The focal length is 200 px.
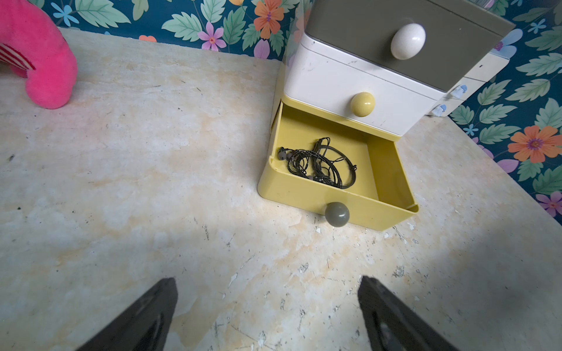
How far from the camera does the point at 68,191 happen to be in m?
0.201

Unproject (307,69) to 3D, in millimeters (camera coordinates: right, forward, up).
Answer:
(43, 237, 122)

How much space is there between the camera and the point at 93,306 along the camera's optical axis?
15.9 centimetres

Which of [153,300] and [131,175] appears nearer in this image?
[153,300]

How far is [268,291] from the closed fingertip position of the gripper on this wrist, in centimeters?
12.3

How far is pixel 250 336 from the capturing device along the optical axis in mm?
177

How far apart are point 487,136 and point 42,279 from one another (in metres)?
0.973

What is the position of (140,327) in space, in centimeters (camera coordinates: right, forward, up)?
(-5.1, 7.6, -5.5)

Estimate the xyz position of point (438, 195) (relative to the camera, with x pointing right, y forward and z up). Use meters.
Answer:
(0.324, 0.380, -0.033)

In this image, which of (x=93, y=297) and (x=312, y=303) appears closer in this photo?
(x=93, y=297)

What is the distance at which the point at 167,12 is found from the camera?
1.281 feet

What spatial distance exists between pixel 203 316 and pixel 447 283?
32.1cm

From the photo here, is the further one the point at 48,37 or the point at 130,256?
the point at 48,37

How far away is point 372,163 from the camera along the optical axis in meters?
0.352

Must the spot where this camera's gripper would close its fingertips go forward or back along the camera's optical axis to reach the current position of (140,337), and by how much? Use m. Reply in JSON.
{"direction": "back", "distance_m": 0.017}

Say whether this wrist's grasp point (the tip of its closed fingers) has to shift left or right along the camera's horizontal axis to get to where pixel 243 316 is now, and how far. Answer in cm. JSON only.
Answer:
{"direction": "left", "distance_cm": 2.7}

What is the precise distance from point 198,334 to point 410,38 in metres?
0.323

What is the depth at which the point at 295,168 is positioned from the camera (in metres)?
0.302

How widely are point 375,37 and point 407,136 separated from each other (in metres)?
0.357

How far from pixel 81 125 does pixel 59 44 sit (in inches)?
3.32

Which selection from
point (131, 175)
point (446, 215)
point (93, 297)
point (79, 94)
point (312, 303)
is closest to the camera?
point (93, 297)

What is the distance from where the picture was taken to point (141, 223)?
20.4cm

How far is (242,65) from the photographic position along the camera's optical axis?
439 millimetres

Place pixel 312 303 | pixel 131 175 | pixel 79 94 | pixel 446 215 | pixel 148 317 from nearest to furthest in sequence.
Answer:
pixel 148 317
pixel 312 303
pixel 131 175
pixel 79 94
pixel 446 215

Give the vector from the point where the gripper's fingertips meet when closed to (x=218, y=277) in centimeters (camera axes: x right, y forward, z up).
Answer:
(-5.4, 10.1, -4.4)

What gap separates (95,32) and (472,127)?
40.19 inches

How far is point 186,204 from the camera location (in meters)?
0.229
